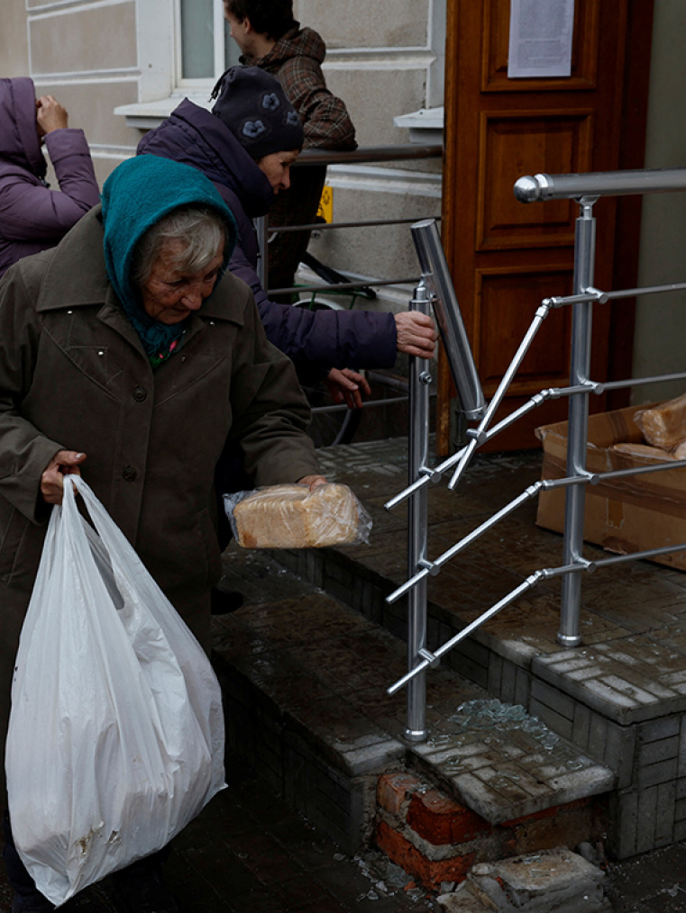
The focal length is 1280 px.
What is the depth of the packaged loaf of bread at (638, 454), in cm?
394.7
